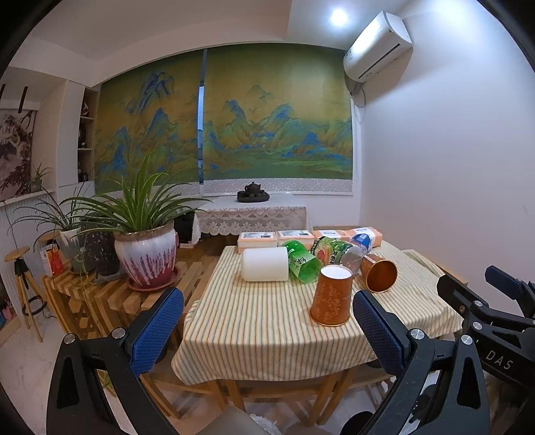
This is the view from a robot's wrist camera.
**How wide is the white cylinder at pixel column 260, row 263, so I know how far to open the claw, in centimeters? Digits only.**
9.7

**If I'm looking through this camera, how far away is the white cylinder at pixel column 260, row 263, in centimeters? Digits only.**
42.2

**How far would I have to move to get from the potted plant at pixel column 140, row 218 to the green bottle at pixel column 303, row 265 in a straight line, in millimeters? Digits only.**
371

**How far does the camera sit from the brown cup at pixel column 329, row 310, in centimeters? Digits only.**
29.9

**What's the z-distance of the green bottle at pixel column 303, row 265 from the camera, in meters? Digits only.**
0.421

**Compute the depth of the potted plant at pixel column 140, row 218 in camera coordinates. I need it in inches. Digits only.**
15.4

